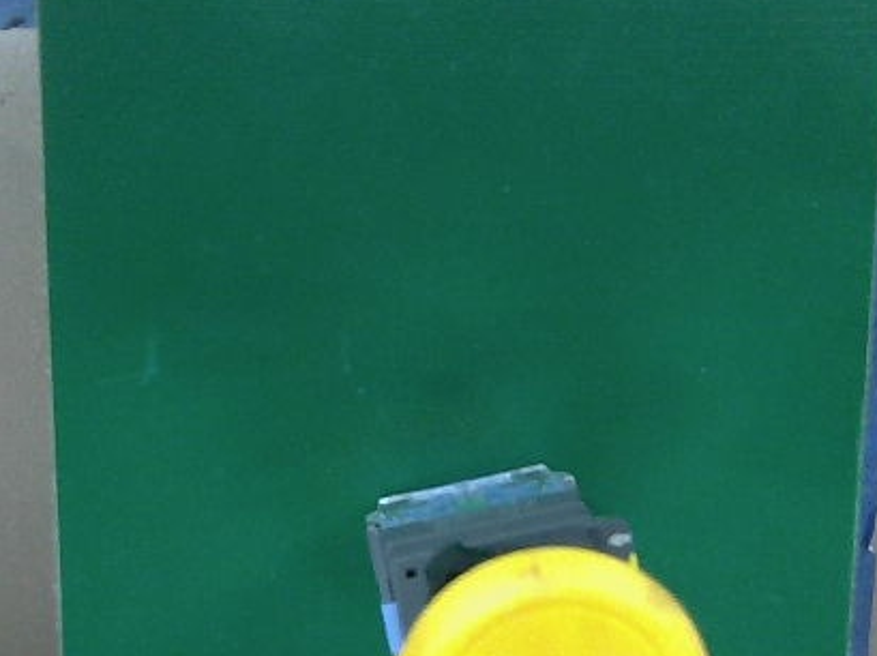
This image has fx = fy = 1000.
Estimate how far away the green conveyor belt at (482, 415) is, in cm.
18.0
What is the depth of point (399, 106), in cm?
17.4
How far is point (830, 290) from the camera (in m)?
0.181
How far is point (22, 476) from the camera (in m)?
0.248
